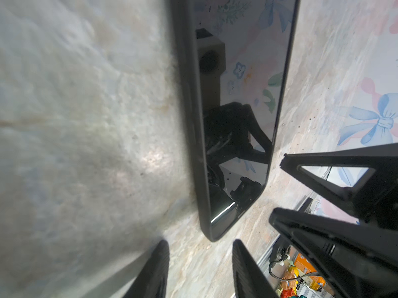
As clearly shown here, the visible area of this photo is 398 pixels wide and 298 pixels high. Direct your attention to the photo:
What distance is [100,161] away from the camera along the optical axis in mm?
57

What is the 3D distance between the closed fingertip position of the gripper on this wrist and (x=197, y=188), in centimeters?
3.2

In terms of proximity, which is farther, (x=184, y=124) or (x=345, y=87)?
(x=345, y=87)

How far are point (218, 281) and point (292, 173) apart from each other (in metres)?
0.13

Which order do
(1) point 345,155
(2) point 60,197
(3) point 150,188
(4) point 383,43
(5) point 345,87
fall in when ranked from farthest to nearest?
(4) point 383,43 → (5) point 345,87 → (1) point 345,155 → (3) point 150,188 → (2) point 60,197

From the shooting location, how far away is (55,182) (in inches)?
1.99

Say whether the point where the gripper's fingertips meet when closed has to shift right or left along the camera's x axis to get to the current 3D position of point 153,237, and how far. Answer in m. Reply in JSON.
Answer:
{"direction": "left", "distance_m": 0.024}

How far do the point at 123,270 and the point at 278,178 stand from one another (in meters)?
0.18

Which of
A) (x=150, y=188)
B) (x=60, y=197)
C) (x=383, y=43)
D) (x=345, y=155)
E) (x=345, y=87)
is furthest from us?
(x=383, y=43)

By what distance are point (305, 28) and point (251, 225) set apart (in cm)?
18.1

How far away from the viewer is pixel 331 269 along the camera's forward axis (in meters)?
0.10

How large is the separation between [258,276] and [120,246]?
2.37 inches

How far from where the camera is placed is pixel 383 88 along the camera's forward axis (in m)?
0.43

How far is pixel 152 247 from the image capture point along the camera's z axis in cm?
8.9

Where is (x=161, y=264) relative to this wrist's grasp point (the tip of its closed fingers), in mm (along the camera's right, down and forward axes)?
(-17, -4, -18)

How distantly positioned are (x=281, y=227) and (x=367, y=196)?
83 millimetres

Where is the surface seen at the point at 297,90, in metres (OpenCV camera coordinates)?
(0.091, -0.050, 0.154)

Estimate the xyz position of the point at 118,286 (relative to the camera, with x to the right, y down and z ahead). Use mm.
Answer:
(-40, 64, 82)

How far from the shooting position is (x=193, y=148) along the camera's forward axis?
0.277 feet

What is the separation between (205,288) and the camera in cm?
15.8

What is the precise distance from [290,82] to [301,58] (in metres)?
0.02

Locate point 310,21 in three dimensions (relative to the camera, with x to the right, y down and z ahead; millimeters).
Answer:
(84, -90, 127)

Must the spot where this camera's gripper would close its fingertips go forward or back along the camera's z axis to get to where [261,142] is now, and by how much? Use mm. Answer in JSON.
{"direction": "forward", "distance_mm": 37}

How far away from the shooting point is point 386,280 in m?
0.09

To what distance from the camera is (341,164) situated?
0.13m

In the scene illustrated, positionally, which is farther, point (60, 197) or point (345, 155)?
point (345, 155)
